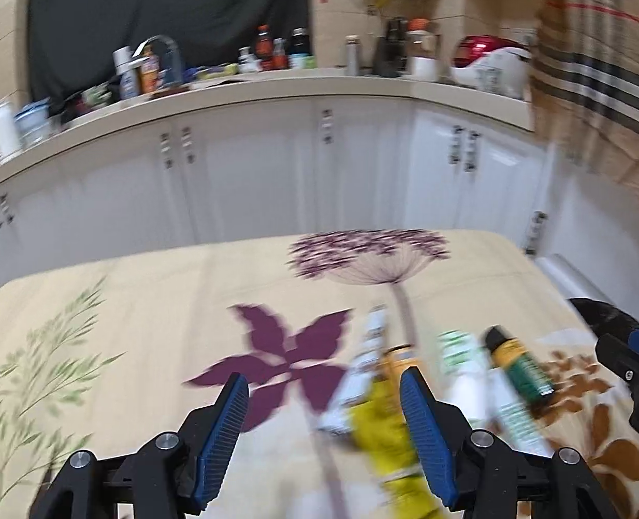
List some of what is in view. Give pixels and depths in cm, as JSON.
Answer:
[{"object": "yellow wrapper", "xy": [391, 448], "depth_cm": 13.7}]

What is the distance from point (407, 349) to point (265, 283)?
5.79 inches

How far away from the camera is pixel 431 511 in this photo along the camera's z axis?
0.11 meters

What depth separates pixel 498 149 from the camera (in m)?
0.67

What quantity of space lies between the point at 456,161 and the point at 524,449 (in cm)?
84.7

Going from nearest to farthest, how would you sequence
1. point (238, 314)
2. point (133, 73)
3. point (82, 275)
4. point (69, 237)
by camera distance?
point (238, 314) < point (82, 275) < point (69, 237) < point (133, 73)

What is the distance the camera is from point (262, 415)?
174mm

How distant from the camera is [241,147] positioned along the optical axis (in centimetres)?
94.5

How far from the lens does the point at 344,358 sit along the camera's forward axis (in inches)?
8.33

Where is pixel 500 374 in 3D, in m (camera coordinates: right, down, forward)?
(0.126, 0.076, 0.183)

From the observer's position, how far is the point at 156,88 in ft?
3.90

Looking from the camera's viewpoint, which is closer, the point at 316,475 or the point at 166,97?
the point at 316,475

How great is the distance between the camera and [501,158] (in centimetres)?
66.6

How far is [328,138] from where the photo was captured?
1.00 meters

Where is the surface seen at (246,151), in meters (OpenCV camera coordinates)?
(-0.230, -0.348, 0.958)

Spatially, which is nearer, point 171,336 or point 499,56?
point 171,336

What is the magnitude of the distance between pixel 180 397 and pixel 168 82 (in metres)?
1.46

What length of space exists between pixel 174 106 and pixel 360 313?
881 millimetres
